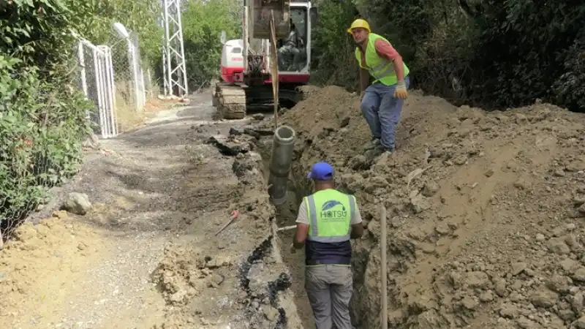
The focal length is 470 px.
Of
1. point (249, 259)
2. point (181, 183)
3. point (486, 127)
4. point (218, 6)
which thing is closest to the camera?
point (249, 259)

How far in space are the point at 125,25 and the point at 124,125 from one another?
8.47ft

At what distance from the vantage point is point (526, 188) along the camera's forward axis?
3.81 meters

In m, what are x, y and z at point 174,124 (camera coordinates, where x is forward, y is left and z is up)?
(13.03, 3.29, 1.11)

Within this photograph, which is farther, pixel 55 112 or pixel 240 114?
pixel 240 114

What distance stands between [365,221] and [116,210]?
293 centimetres

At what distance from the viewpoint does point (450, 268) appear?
11.8ft

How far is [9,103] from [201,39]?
29750 mm

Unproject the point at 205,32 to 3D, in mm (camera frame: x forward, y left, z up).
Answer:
(32750, 6060, 9230)

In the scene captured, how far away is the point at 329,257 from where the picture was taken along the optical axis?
4.09 metres

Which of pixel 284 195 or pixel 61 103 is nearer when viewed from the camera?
pixel 61 103

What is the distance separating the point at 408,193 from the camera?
4789mm

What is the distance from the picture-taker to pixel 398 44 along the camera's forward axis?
11477 mm

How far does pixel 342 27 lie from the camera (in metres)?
15.0

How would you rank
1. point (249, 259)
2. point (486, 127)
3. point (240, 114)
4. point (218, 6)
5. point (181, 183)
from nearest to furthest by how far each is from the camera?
point (249, 259) → point (486, 127) → point (181, 183) → point (240, 114) → point (218, 6)

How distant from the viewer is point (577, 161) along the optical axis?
3842 mm

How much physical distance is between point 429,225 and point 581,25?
398 centimetres

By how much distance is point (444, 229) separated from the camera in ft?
13.2

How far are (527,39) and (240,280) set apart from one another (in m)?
5.94

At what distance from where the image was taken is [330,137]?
301 inches

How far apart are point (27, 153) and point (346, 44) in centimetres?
1128

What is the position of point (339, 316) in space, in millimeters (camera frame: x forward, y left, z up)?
(4312, -434, -1404)

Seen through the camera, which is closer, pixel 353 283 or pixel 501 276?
pixel 501 276
